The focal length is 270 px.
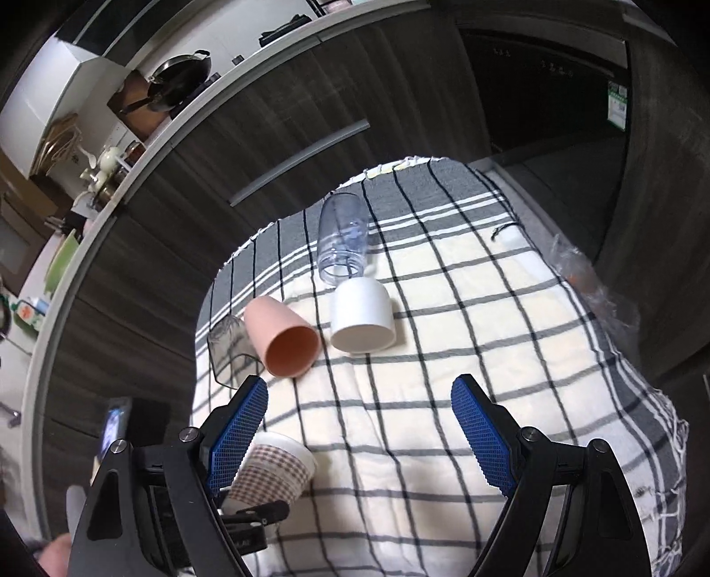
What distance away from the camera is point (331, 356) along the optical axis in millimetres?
325

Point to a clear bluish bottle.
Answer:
(343, 237)

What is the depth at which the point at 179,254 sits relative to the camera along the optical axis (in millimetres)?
1039

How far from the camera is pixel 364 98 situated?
0.68m

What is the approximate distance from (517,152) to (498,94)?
20.3cm

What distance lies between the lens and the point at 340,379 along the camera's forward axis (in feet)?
1.00

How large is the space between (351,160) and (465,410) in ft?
3.12

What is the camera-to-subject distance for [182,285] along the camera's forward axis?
3.350ft

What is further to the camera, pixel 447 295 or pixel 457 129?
pixel 457 129

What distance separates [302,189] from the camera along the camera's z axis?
936mm

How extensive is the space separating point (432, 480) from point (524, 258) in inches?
10.02

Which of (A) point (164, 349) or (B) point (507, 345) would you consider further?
(A) point (164, 349)

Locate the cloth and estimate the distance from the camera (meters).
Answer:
(510,355), 0.234 meters

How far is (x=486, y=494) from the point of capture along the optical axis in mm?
180

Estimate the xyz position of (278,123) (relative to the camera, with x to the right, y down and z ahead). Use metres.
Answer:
(-0.256, -0.581, 0.706)

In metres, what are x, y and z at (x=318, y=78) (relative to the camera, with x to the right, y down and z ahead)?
(-0.121, -0.678, 0.605)

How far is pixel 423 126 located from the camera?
0.78 metres

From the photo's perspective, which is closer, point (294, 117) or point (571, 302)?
point (571, 302)

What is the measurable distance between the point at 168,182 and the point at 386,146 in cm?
81.0
